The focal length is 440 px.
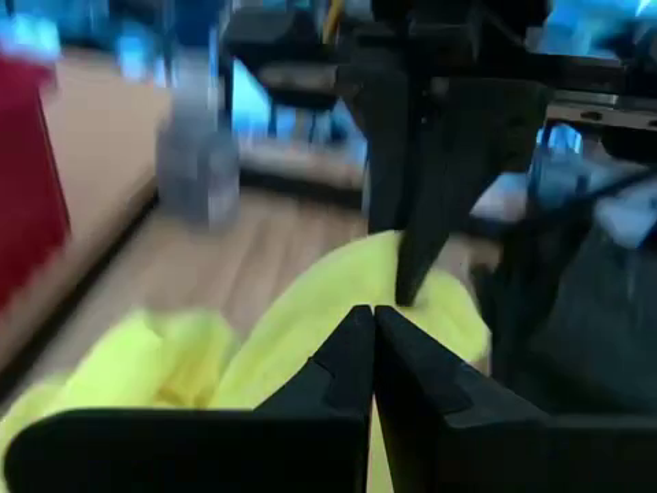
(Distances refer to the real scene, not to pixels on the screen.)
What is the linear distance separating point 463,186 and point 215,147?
17.17 inches

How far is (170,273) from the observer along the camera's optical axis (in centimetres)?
54.5

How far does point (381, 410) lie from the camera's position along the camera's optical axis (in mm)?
92

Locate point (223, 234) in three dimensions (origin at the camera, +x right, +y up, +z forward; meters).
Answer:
(-0.146, 0.016, 0.618)

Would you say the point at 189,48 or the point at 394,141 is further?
the point at 189,48

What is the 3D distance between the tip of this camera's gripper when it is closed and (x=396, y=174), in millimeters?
66

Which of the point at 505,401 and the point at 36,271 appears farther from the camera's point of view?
the point at 36,271

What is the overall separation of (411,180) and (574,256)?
0.432 metres

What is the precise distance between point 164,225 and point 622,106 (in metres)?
0.568

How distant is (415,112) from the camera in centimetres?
15.6

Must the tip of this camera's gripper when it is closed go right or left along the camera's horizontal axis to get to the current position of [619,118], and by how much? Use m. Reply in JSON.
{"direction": "right", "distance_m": 0.093}

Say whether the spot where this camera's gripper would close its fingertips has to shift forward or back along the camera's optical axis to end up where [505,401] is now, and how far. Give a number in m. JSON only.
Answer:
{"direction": "back", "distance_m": 0.049}

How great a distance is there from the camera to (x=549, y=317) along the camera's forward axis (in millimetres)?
422

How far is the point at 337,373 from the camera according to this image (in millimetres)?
69

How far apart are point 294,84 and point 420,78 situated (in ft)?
0.213

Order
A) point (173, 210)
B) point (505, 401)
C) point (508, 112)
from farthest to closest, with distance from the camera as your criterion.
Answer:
point (173, 210), point (508, 112), point (505, 401)

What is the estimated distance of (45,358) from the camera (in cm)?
42.4

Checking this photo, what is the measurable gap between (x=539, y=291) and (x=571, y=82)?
381mm

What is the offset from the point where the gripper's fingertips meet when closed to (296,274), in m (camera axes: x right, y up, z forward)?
(-0.053, -0.016, 0.468)

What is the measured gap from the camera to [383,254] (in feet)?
0.495

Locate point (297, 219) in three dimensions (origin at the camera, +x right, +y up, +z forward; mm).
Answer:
(-46, 40, 672)

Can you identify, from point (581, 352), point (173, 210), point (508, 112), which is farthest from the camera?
point (173, 210)

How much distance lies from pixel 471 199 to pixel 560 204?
0.553 metres

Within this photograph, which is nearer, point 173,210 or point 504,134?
point 504,134

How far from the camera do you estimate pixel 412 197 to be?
153 millimetres

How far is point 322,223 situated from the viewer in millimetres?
674

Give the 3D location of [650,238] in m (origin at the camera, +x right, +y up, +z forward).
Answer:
(0.486, 0.011, 0.657)
